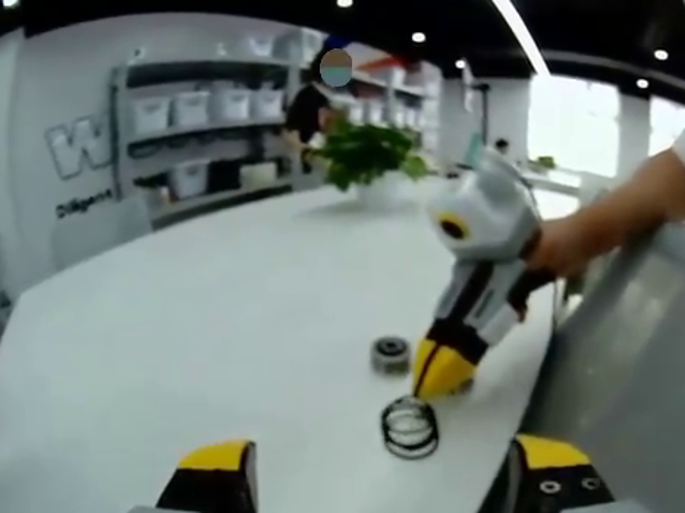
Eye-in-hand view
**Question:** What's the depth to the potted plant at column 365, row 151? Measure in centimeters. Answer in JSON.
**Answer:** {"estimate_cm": 87.7}

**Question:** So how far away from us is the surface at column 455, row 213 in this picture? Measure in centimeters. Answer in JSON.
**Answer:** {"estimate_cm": 22.0}

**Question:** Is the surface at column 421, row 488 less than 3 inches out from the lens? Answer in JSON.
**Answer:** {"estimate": false}

